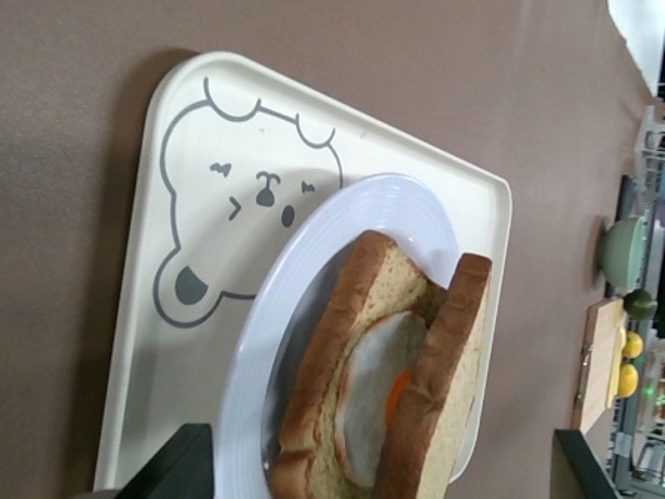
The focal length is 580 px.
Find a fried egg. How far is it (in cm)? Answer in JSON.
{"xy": [379, 375], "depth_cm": 29.3}
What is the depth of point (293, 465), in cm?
26.2
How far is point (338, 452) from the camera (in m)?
0.277
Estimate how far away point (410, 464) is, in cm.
24.1
